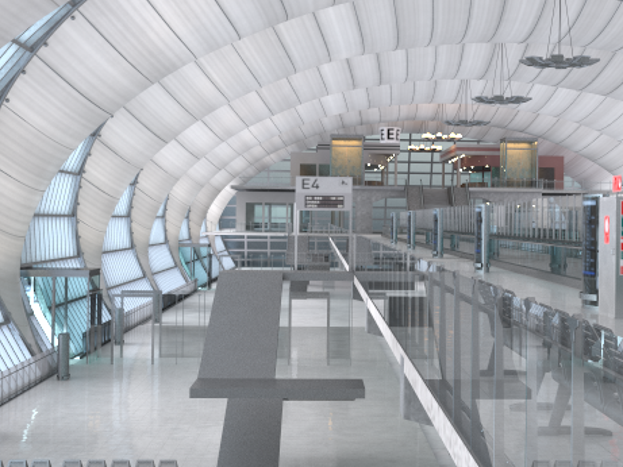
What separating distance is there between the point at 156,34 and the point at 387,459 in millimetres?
21040

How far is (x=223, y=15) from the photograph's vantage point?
4665 centimetres

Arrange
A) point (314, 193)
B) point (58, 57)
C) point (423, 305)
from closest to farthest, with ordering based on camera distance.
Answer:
1. point (423, 305)
2. point (314, 193)
3. point (58, 57)

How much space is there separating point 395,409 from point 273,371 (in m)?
14.6

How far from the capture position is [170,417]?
38805 millimetres

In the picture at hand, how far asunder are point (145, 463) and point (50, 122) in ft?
73.5

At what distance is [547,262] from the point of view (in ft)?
95.9

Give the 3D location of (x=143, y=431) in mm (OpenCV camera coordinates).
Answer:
(-4972, 5898, 36346)

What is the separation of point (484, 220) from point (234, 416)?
8596 millimetres

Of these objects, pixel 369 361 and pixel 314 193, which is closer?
pixel 314 193

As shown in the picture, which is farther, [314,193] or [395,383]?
[395,383]

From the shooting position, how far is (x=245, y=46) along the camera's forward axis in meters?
62.8

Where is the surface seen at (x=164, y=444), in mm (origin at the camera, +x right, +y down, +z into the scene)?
(-4115, 5937, 34215)

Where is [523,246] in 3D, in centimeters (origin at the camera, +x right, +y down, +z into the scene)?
(585, 35, 3276)

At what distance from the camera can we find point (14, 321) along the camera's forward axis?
1919 inches

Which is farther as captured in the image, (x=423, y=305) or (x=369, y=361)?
(x=369, y=361)

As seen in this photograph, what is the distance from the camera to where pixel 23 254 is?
179ft

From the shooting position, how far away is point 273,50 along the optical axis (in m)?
63.9

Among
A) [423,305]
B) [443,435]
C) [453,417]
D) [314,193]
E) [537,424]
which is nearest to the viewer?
[537,424]

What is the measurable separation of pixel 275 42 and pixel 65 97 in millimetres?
19129

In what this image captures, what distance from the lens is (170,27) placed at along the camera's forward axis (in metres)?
46.0

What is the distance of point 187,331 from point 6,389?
454 inches

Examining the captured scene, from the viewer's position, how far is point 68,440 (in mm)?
34808
